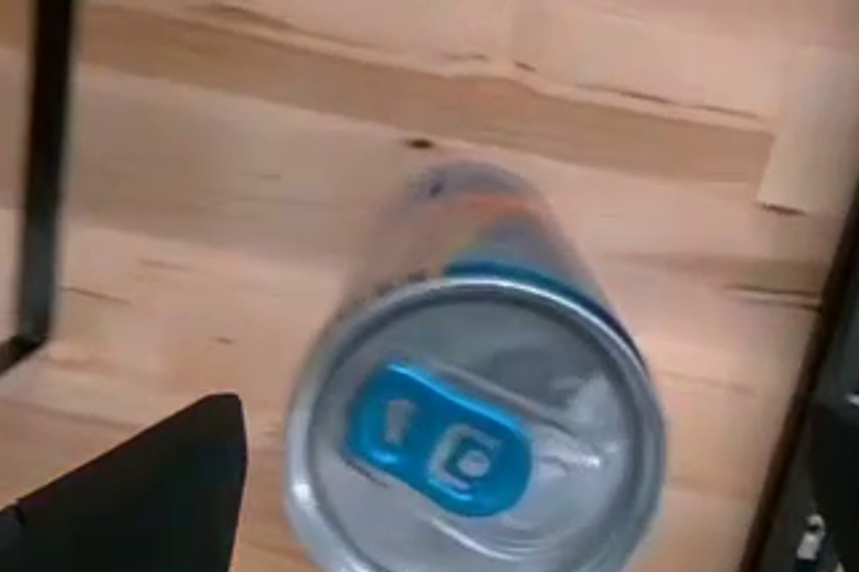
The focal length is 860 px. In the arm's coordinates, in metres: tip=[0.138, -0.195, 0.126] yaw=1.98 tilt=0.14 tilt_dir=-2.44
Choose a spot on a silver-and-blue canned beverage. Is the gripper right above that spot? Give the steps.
Silver-and-blue canned beverage: pixel (478, 414)
Going straight down, the gripper lands at: (549, 415)
Offset right in the picture ≈ -0.009 m
Offset up in the picture ≈ 0.000 m
Picture right, in the arm's axes = (cos(yaw), sin(yaw)) = (cos(1.98), sin(1.98)) = (-0.398, 0.917)
Picture up, in the arm's axes = (-sin(yaw), cos(yaw)) = (-0.917, -0.398)
Move = offset right * picture right + offset up * picture up = -0.009 * (-0.398, 0.917) + 0.000 * (-0.917, -0.398) = (0.004, -0.008) m
Target = tip + move = (0.138, -0.195) + (0.004, -0.008) = (0.142, -0.203) m
Length of the move = sqrt(0.004^2 + (-0.008)^2) = 0.009 m
Lined up (within 0.02 m)? 0.009 < 0.02, so yes
